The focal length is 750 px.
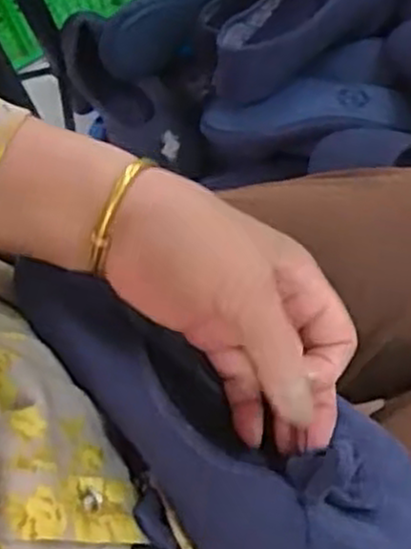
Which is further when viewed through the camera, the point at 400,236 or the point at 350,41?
the point at 350,41

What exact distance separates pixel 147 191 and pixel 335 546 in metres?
0.169

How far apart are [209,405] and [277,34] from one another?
52.8 cm

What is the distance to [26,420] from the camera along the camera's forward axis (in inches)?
12.99

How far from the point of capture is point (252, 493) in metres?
0.336

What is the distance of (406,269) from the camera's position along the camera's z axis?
0.425 metres

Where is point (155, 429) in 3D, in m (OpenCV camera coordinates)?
(-0.021, 0.068, 0.352)

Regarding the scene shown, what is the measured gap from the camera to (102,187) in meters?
0.329

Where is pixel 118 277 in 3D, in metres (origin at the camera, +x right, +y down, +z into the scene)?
(-0.038, 0.000, 0.339)

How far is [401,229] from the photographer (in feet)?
1.399

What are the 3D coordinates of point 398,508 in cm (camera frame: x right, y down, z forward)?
(8.5, 10.1, 33.5)

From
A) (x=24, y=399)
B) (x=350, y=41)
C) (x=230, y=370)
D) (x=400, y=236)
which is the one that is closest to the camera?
(x=24, y=399)

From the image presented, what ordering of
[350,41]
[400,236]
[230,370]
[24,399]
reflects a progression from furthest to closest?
1. [350,41]
2. [400,236]
3. [230,370]
4. [24,399]

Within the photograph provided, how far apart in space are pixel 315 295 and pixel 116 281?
8.8 centimetres

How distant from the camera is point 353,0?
78.0 cm

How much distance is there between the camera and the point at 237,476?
0.337m

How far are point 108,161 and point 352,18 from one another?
560mm

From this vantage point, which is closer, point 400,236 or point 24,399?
point 24,399

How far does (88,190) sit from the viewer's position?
33.0cm

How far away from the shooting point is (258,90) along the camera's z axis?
814mm

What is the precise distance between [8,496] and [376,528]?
0.151m

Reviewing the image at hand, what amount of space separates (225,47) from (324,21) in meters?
0.115
